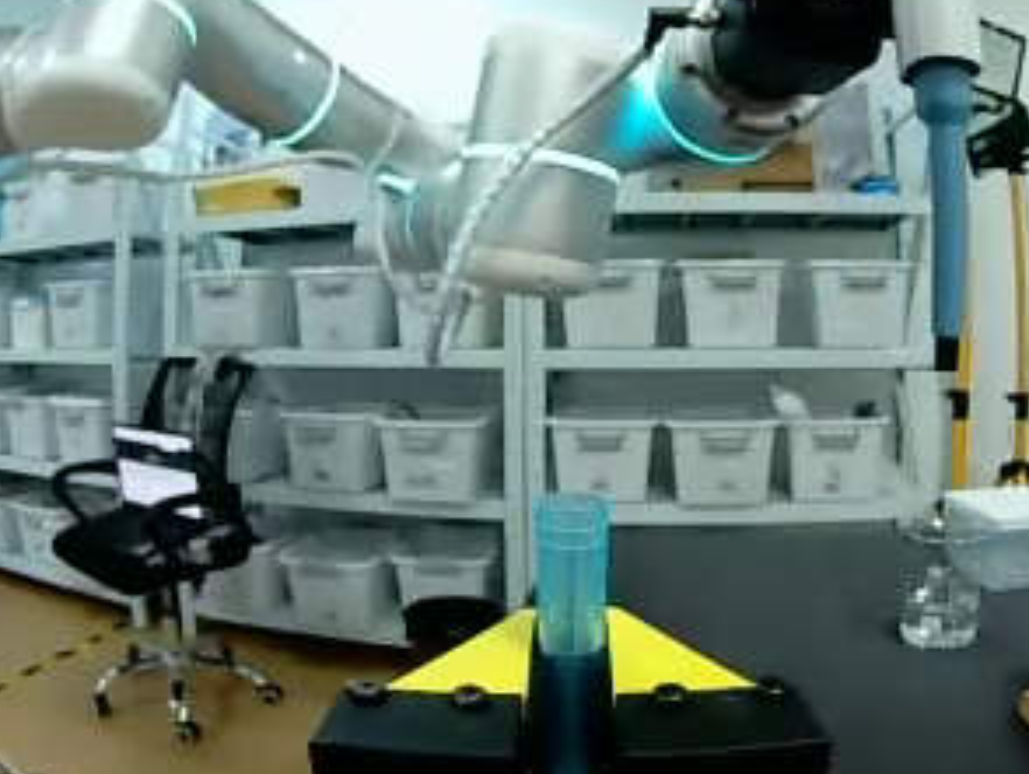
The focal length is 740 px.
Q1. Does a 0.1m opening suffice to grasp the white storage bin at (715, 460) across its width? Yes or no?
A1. No.

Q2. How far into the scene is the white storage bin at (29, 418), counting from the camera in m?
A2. Around 2.226m.

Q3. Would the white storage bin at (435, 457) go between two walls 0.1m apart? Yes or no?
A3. No.

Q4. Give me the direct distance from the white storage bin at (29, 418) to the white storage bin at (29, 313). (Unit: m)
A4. Around 0.400m.

